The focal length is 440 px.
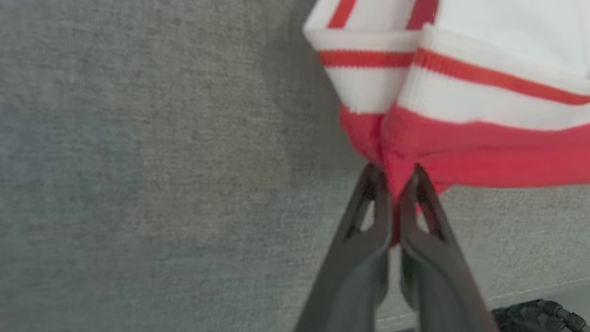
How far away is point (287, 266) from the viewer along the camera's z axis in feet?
0.464

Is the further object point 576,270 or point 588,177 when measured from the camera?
point 576,270

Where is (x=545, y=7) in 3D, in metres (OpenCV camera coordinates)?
(0.075, -0.048, 0.120)

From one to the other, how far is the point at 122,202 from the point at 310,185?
0.050 m

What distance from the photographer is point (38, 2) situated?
4.10 inches

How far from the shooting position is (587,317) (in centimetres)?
68.3

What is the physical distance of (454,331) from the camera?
64 millimetres

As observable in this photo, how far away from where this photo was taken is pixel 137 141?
117 millimetres

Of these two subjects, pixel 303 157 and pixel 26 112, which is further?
pixel 303 157

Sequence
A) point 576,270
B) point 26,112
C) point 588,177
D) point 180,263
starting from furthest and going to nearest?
point 576,270, point 588,177, point 180,263, point 26,112

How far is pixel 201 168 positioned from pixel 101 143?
0.079 feet

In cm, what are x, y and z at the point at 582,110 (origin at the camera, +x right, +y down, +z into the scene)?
(9.0, -1.7, 12.5)

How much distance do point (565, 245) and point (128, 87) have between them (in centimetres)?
19.1

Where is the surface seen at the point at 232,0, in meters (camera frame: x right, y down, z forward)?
(-0.016, -0.043, 0.116)

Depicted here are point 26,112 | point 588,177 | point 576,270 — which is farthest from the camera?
point 576,270

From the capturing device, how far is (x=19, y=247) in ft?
0.380

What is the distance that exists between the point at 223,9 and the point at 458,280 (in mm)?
87

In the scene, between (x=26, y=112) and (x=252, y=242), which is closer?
(x=26, y=112)

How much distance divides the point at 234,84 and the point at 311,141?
2.7cm

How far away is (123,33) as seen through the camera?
4.34 inches

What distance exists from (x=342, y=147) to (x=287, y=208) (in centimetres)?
2.5

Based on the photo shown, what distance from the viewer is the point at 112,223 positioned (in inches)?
4.76

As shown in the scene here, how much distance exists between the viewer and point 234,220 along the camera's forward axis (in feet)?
0.428
